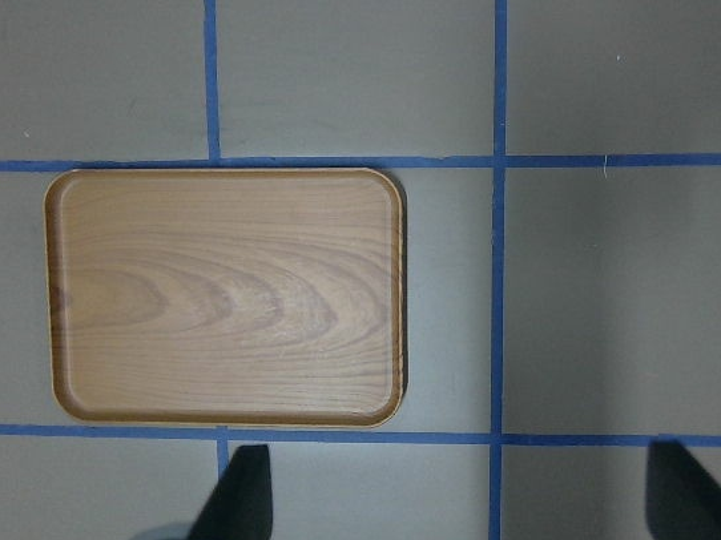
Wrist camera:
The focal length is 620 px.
the tray measured length: 312 millimetres
the tray measured width: 222 millimetres
